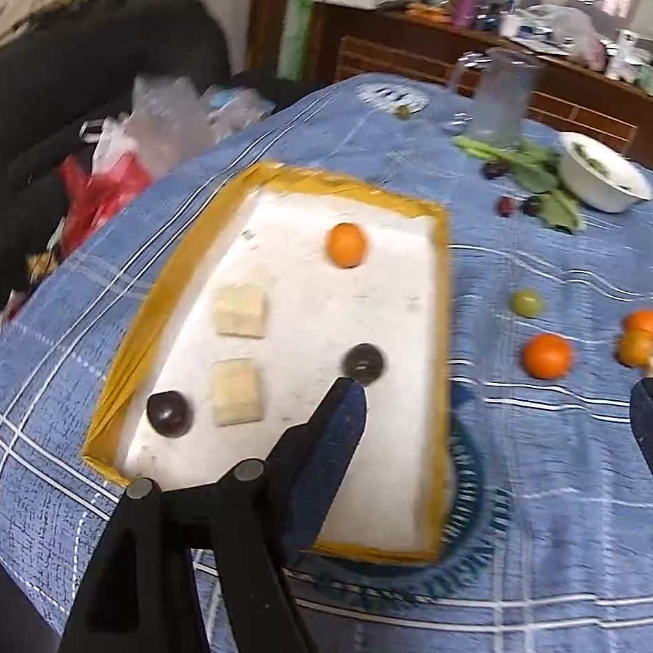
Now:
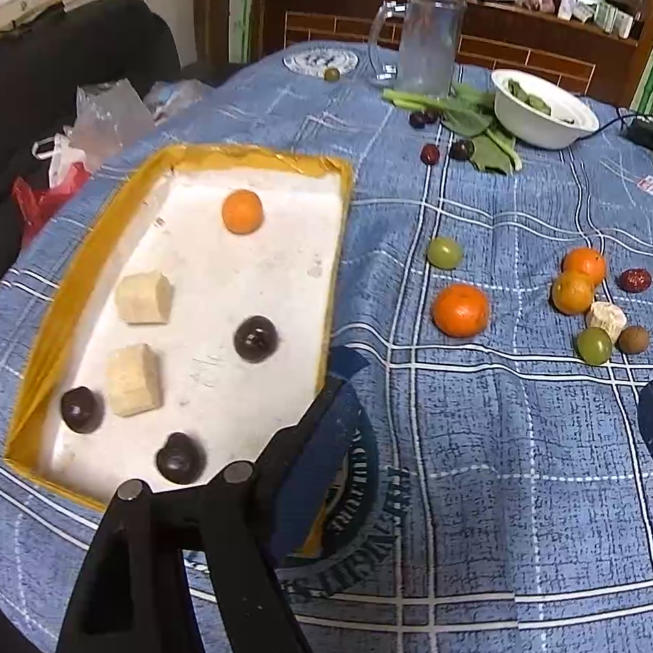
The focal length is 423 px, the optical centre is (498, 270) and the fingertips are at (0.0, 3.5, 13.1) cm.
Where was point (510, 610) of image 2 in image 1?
[594, 609]
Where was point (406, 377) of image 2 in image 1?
[500, 410]
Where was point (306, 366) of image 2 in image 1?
[411, 394]
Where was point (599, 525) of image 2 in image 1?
out of view
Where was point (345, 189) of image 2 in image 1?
[441, 234]
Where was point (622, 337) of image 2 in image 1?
out of view
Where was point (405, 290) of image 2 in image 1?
[494, 333]
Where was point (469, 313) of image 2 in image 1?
[555, 359]
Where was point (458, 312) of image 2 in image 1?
[546, 358]
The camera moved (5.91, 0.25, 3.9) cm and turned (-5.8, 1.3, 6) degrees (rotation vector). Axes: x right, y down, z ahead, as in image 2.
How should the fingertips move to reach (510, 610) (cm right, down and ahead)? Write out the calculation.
Match in image 1: (594, 609)
Lens distortion: too large to triangulate
Depth ≈ 14.4 cm
Right of the camera ≈ 0.5 cm
Down from the camera ≈ 15.3 cm
Offset = (right, down, depth) - fingertips = (0.5, 15.3, 14.4) - (0.0, 3.5, 13.1) = (0.5, 11.8, 1.3) cm
Between the fingers? no
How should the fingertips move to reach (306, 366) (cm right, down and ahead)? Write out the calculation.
Match in image 1: (411, 394)
Lens distortion: too large to triangulate
Depth ≈ 22.9 cm
Right of the camera ≈ -11.5 cm
Down from the camera ≈ 5.7 cm
Offset = (right, down, depth) - fingertips = (-11.5, 5.7, 22.9) - (0.0, 3.5, 13.1) = (-11.5, 2.2, 9.8) cm
Between the fingers? no
